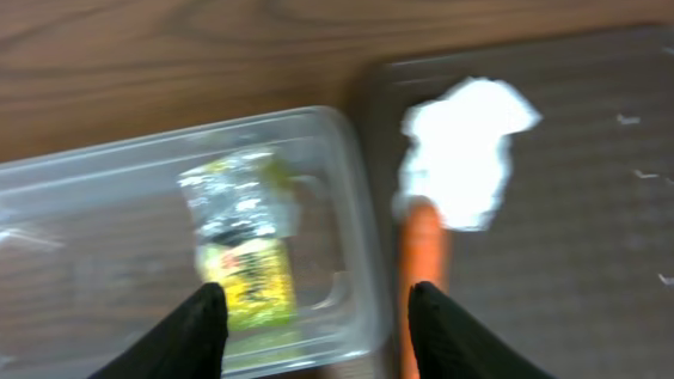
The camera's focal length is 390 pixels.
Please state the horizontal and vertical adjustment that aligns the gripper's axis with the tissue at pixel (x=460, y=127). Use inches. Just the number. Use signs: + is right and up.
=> (+4.1, -1.1)
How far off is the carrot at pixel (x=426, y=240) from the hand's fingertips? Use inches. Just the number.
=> 7.1
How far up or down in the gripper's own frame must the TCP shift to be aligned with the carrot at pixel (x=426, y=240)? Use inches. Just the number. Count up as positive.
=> -3.5
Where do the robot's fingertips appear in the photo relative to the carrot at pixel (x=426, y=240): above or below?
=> below
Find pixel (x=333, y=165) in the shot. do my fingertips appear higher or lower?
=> lower
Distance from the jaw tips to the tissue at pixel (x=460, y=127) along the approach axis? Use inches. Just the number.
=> 7.7
